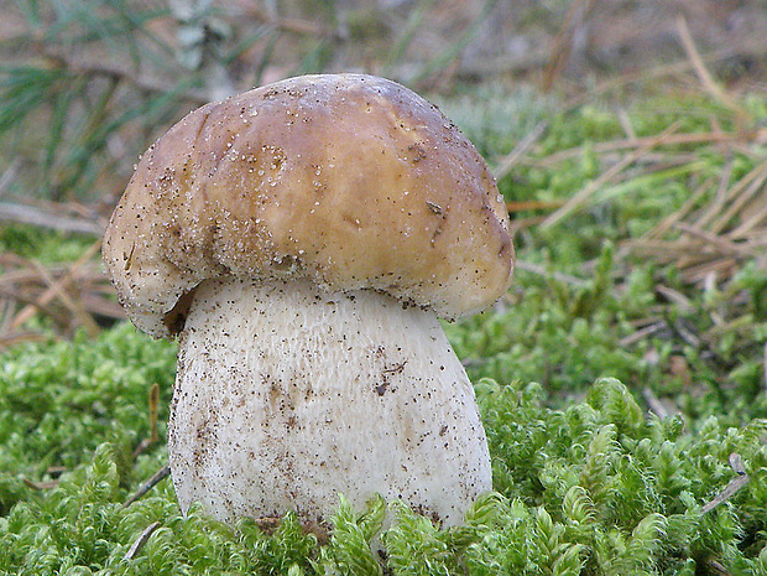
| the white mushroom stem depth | 20.7 cm |
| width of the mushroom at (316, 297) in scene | 7.5 cm |
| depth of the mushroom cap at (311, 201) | 19.3 cm |
